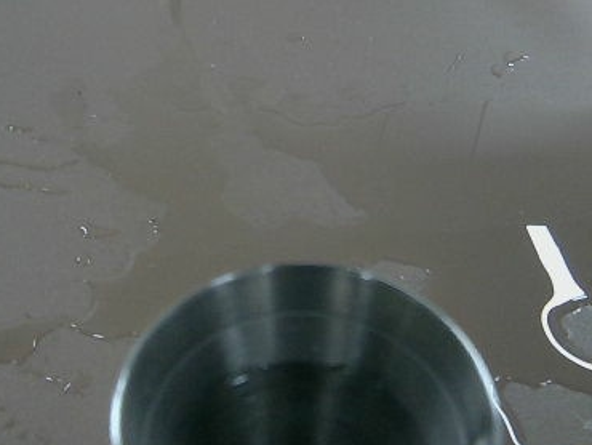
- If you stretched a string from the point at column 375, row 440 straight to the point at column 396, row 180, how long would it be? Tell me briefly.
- Around 19 cm.
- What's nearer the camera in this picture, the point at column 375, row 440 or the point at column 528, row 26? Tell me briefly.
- Going with the point at column 375, row 440.
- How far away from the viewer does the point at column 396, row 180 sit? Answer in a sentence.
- The point at column 396, row 180 sits about 30 cm away.
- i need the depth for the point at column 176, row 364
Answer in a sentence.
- That's 10 cm.
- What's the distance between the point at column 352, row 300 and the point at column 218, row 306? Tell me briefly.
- Roughly 2 cm in a straight line.
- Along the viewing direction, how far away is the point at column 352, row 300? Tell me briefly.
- Maybe 11 cm.
